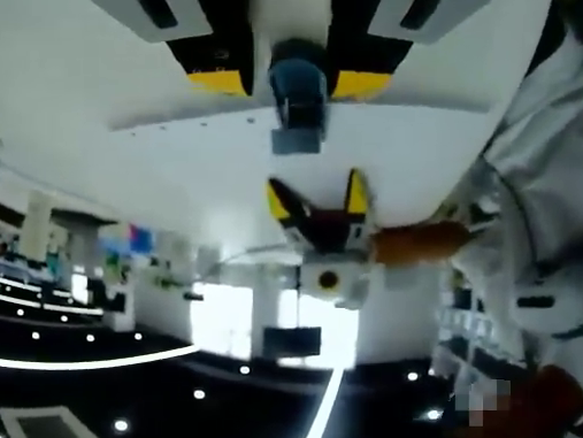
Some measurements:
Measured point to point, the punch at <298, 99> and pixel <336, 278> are 23.1 centimeters apart.
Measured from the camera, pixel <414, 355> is 366.8 centimeters away.
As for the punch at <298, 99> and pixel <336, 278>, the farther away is pixel <336, 278>.
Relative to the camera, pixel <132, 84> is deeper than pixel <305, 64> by 2.0 centimeters.
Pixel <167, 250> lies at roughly 56.1 centimeters from the camera.
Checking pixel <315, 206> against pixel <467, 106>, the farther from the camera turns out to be pixel <315, 206>.
